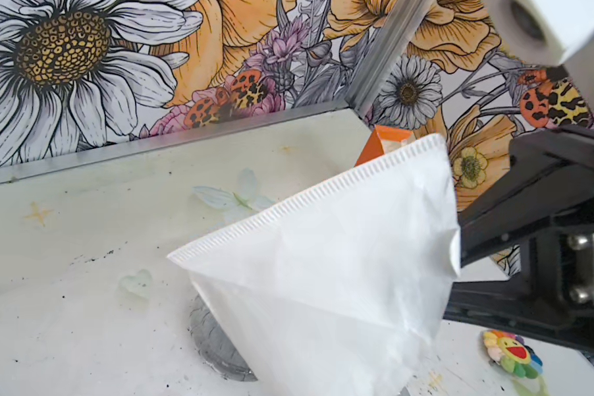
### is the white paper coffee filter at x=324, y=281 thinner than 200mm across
Yes.

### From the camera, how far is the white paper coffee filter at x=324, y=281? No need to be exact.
7in.

